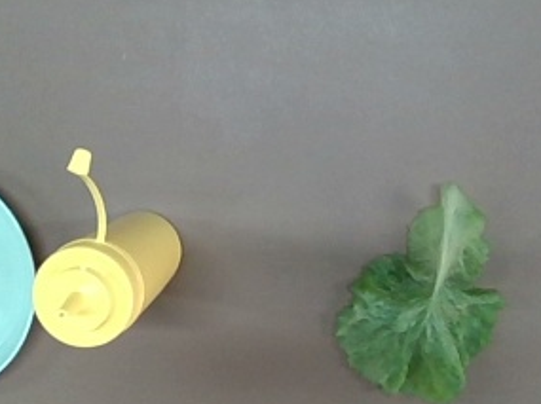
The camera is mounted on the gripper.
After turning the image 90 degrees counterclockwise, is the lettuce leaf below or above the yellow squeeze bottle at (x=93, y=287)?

Above.

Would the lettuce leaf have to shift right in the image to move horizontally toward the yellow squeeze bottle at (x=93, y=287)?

No.

